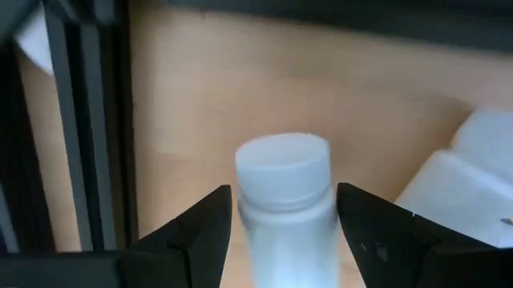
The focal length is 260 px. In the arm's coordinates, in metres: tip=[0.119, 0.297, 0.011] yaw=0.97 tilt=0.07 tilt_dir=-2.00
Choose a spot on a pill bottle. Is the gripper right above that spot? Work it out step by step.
Pill bottle: at (282, 201)
Spot straight below the gripper: (282, 191)
Error right in the image ≈ 0.000 m
Error up in the image ≈ 0.006 m (measured parallel to the ground, though from here the point appears below the landing spot)
Image right, in the arm's axes = (cos(yaw), sin(yaw)) = (cos(0.97), sin(0.97)) = (0.565, 0.825)
Image up, in the arm's axes = (-sin(yaw), cos(yaw)) = (-0.825, 0.565)
Move = error right · image right + error up · image up = 0.000 · (0.565, 0.825) + 0.006 · (-0.825, 0.565) = (-0.005, 0.003) m
New position = tip + move = (0.119, 0.297) + (-0.005, 0.003) = (0.114, 0.300) m
Length of the move = √((-0.005)² + 0.003²) = 0.006 m
Lined up (within 0.02 m)? 0.006 < 0.02, so yes
